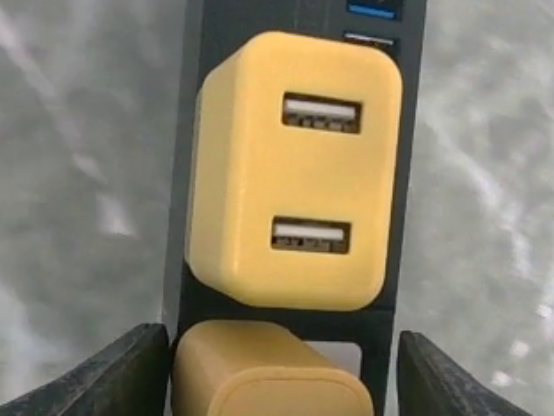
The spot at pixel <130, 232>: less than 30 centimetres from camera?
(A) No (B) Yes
B
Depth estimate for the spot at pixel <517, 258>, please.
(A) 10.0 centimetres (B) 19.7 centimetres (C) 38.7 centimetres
B
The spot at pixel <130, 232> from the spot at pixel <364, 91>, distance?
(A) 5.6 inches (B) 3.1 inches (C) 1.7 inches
B
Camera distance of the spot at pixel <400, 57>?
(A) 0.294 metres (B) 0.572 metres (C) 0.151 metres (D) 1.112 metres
C
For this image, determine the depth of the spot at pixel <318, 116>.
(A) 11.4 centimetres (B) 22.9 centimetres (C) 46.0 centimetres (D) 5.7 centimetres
A
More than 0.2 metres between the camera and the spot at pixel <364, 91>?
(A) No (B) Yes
A
